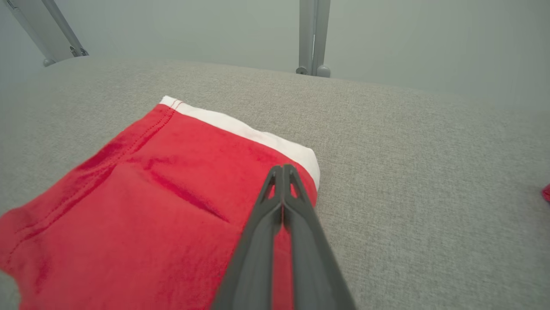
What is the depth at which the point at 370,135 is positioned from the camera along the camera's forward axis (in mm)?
208

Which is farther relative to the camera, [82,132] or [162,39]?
[162,39]

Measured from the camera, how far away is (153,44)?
69.9 cm

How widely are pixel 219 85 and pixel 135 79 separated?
0.468ft

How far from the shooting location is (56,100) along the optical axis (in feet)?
0.974

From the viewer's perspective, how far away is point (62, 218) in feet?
0.513

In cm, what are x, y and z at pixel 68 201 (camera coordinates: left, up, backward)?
(16.5, -3.8, -16.4)

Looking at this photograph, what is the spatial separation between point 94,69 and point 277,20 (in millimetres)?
407

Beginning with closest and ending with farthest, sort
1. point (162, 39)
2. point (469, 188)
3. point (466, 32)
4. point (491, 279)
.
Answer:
point (491, 279), point (469, 188), point (466, 32), point (162, 39)

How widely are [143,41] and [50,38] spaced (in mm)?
405

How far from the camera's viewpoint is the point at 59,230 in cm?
15.0

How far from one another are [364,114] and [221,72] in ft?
0.724

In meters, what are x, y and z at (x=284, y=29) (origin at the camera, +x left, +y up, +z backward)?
(-0.029, 0.316, -0.531)

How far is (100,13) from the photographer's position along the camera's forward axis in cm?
67.6

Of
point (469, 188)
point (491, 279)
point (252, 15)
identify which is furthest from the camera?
point (252, 15)

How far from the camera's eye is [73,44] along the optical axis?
2.660 ft

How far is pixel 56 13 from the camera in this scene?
0.726 m

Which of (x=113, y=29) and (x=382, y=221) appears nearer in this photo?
(x=382, y=221)

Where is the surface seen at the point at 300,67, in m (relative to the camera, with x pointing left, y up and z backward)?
(-0.079, 0.243, -0.591)

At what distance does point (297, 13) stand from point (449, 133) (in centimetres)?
43.9

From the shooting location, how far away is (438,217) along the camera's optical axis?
0.151 meters

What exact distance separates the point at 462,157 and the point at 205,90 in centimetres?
29.8

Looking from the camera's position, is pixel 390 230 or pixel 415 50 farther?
pixel 415 50
